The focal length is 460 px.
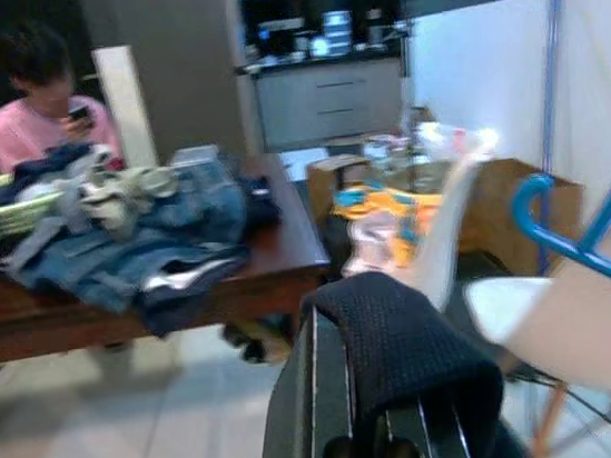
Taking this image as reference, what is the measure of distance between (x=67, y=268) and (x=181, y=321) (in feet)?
0.53

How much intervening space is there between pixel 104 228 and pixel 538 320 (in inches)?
25.26

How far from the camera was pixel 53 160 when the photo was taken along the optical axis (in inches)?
32.83

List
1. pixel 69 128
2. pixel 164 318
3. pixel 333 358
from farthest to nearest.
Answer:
pixel 69 128, pixel 164 318, pixel 333 358

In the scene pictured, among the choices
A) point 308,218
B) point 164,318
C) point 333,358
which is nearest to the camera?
point 333,358

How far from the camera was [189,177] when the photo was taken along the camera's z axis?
710mm

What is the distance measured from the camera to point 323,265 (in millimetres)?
563

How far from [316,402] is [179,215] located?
603mm

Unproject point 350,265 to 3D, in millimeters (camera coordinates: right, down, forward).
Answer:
(78, 64, 794)

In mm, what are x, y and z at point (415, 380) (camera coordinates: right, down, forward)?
(17, 23, 68)

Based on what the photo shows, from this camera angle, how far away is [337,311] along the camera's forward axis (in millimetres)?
87

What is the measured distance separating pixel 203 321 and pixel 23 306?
227 millimetres

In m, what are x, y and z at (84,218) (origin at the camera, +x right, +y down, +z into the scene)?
(-0.301, -0.014, 0.631)

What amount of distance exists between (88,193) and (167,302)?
21.8cm

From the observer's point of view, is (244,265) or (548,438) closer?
(244,265)

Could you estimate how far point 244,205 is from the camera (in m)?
0.65

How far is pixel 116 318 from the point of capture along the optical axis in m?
0.57

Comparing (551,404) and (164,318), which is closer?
(164,318)

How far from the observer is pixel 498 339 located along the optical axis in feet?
2.63

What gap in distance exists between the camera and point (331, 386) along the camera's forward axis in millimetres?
72

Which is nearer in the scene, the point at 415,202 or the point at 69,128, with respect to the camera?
the point at 415,202

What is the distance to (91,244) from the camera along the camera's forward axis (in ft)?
1.99
